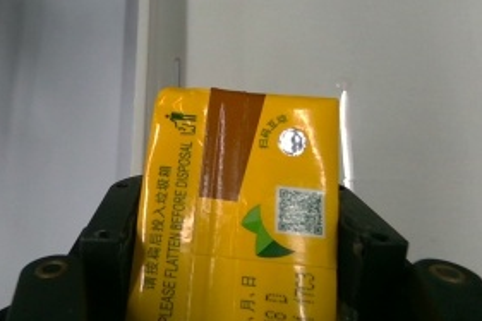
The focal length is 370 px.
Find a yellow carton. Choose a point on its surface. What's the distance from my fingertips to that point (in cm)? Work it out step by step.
Where the fingertips would meet: pixel (217, 198), depth: about 11.2 cm
Yellow carton: pixel (230, 320), depth: about 6.4 cm
Forward = object depth - fingertip depth = 6.4 - 11.2 = -4.8 cm
Right of the fingertips: about -0.2 cm
Down from the fingertips: about 1.8 cm
Distance = sqrt(forward^2 + right^2 + down^2) = sqrt((-4.8)^2 + (-0.2)^2 + 1.8^2) = 5.1 cm
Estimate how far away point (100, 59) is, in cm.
21.3
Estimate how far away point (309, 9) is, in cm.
21.2
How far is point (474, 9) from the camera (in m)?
0.205
